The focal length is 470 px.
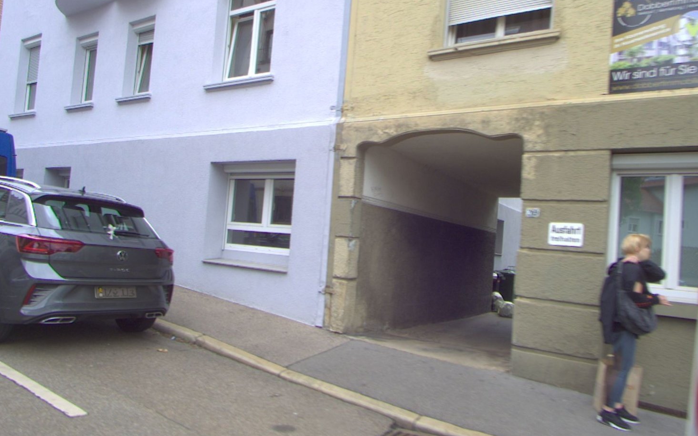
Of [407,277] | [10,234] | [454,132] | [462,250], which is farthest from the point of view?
[462,250]

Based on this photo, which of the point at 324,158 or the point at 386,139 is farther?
the point at 324,158

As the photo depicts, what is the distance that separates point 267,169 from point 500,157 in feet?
12.2

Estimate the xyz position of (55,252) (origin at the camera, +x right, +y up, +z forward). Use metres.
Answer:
(-2.70, -0.31, 4.46)

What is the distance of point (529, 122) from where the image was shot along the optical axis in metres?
5.21

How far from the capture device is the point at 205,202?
26.5 ft

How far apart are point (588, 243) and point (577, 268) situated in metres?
0.28

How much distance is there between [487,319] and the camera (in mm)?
10620

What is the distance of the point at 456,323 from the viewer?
9430 mm

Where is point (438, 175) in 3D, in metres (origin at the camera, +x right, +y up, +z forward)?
(1.71, 0.77, 8.92)

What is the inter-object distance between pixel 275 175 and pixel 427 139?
2.67 meters

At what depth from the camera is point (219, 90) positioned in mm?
8218

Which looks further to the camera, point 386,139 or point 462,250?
point 462,250

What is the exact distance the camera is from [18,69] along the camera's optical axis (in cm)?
1252

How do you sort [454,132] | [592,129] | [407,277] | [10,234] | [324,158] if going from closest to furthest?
[10,234]
[592,129]
[454,132]
[324,158]
[407,277]

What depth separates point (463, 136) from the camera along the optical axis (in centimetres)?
616

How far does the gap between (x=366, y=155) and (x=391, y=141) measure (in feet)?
1.84

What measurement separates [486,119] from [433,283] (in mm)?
4131

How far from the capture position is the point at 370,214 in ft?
22.5

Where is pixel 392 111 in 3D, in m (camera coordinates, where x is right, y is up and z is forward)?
(0.58, 1.37, 6.29)

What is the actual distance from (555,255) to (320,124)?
12.0 feet

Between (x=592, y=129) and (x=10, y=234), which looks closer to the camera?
(x=10, y=234)

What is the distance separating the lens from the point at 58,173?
11349mm
